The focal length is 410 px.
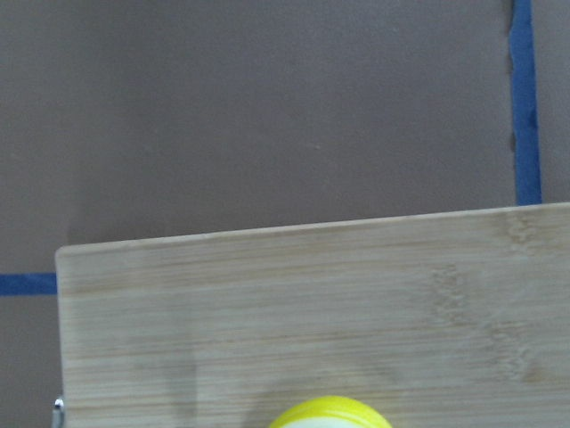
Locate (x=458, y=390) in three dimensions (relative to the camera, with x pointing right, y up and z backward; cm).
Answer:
(6.6, -6.8, -15.7)

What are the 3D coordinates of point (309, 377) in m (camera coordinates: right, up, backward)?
(0.009, -0.065, -0.161)

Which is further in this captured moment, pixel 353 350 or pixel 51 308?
pixel 51 308

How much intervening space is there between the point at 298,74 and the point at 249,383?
133 millimetres

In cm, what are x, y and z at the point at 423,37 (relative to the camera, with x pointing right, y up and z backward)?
(6.0, 7.7, -18.0)

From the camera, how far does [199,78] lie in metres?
0.188

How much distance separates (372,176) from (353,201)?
0.014 metres

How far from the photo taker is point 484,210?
160 millimetres

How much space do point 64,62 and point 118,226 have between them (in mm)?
82

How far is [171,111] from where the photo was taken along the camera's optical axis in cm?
18.8

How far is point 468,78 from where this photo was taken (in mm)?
178

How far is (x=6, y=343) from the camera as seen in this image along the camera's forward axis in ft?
0.626

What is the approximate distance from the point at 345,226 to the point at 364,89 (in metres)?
0.063

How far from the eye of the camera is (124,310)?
0.169 metres

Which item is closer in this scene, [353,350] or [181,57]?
[353,350]

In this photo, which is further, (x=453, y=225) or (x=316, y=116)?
(x=316, y=116)

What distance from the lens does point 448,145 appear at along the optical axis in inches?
6.99

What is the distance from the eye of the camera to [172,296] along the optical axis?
167 mm

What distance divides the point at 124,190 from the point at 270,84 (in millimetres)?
82

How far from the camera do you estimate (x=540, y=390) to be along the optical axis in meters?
0.155

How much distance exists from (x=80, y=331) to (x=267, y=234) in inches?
3.44
